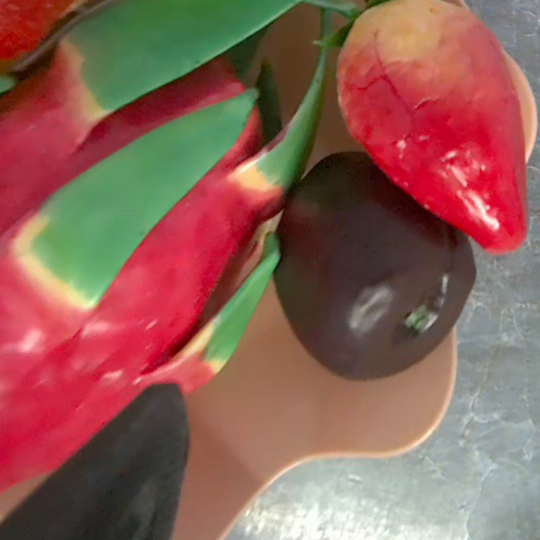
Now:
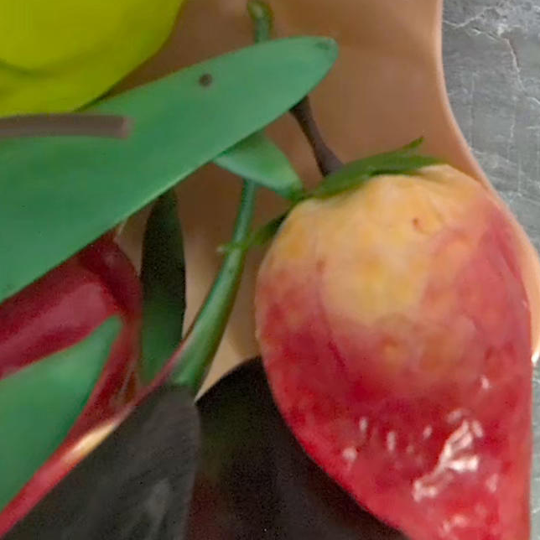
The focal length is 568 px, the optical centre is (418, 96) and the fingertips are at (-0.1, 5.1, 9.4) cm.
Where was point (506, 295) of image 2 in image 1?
[490, 49]
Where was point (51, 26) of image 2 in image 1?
out of view
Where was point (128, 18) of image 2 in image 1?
out of view
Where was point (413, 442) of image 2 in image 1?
[439, 129]
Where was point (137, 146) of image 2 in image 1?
out of view
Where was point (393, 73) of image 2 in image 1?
out of view
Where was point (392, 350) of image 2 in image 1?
[421, 71]
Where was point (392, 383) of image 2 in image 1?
[423, 90]
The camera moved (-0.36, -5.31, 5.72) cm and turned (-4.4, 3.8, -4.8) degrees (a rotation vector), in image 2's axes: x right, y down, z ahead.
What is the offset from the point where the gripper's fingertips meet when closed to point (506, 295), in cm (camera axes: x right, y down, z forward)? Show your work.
In image 1: (490, 49)
Lens distortion: small
With the camera's turn undone = (490, 49) rotated by (4.4, -3.8, 4.8) degrees = (458, 10)
Disparity in y = 10 − 295 = -285 px
Pixels from centre = 10 − 96 = -86 px
Depth = (focal length × move down − pixels from centre × move ahead) / disparity = (568 × (-5.31) − (-86) × 5.72) / (-285) = (-3016.08 − (-491.92)) / (-285) = -2524.16 / (-285) = 8.9 cm
Right of the camera ≈ 1.4 cm
Down from the camera ≈ 2.9 cm
From the fingertips = (right, down, depth) − fingertips = (1.4, 2.9, 8.9) − (-0.1, 5.1, 9.4) = (1.5, -2.2, -0.5) cm
Between the fingers? no
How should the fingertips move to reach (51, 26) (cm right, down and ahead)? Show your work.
In image 1: out of view, so can't triangulate
Depth by eye ≈ 8.6 cm
Right of the camera = (x − centre x) × depth / focal length = (51 − 418) × 8.6 / 568 = -5.6 cm
Down from the camera = (y − centre y) × depth / focal length = (26 − 96) × 8.6 / 568 = -1.1 cm
From the fingertips = (right, down, depth) − fingertips = (-5.6, -1.1, 8.6) − (-0.1, 5.1, 9.4) = (-5.5, -6.2, -0.8) cm
Between the fingers? no
